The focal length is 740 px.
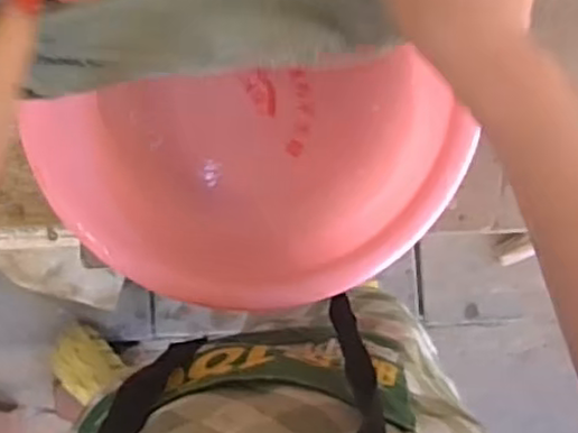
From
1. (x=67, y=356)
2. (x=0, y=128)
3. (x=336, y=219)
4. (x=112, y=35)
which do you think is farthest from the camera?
(x=67, y=356)

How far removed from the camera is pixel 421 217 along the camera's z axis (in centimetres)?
55.8

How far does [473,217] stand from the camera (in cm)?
65.3

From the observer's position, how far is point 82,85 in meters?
0.444

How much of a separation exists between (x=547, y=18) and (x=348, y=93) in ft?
0.626

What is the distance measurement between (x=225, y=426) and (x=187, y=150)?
29.5cm

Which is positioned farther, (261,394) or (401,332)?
(401,332)

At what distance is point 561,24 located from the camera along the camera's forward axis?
0.642 meters

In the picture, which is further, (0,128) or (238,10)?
(238,10)

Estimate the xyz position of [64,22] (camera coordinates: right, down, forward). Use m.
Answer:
(-0.129, -0.111, 0.423)

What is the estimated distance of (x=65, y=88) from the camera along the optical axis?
0.434 m

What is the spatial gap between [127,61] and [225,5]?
0.071 metres

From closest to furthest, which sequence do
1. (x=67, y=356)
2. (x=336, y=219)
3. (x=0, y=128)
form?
1. (x=0, y=128)
2. (x=336, y=219)
3. (x=67, y=356)

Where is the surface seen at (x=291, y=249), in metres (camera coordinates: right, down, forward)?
(0.002, 0.026, 0.602)

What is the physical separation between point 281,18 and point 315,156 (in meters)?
0.201

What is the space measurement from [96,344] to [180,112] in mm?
864

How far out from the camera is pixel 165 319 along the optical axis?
1455mm

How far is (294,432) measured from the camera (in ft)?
1.405

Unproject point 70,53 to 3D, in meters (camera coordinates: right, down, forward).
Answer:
(-0.128, -0.095, 0.431)

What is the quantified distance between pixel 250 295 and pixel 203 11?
8.79 inches

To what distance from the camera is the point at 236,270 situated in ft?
1.927

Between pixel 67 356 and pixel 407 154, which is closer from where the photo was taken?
pixel 407 154

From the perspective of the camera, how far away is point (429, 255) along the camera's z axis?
1.428 meters
